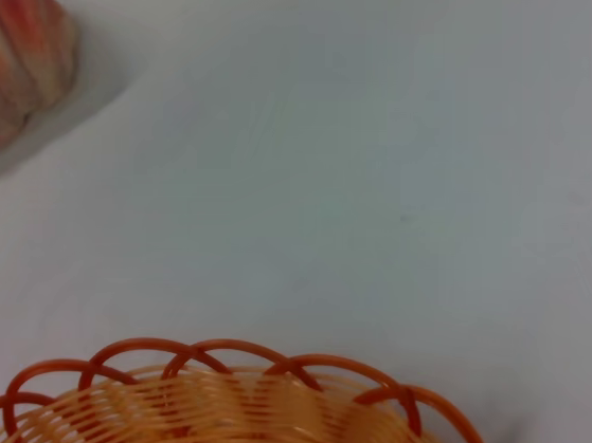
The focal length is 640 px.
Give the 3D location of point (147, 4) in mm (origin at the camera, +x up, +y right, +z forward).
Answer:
(104, -71, 309)

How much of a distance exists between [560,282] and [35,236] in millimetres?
208

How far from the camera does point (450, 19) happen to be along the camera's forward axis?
10.84 inches

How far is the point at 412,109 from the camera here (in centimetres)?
26.2

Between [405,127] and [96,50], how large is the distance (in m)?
0.151

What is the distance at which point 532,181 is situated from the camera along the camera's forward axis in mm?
242

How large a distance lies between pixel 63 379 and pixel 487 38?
217mm

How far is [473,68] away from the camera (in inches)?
10.41

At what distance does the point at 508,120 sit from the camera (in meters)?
0.253

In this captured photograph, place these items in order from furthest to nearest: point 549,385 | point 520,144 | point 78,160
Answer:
point 78,160, point 520,144, point 549,385

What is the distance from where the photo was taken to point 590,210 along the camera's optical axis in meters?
0.233

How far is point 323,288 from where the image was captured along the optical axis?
0.241 m

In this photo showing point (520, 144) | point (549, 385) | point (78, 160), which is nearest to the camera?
point (549, 385)

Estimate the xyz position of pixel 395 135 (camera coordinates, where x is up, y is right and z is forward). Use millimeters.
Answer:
(35, 40, 259)

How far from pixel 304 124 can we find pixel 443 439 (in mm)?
134

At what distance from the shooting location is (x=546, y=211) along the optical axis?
236 millimetres

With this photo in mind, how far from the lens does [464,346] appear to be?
22.4 centimetres

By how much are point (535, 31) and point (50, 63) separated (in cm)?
20.4

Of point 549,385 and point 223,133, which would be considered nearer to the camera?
point 549,385

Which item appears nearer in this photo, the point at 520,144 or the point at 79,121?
the point at 520,144

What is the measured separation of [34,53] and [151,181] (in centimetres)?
7.2

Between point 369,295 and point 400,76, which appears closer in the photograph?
point 369,295

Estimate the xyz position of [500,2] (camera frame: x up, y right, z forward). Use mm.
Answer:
(93, 87, 274)
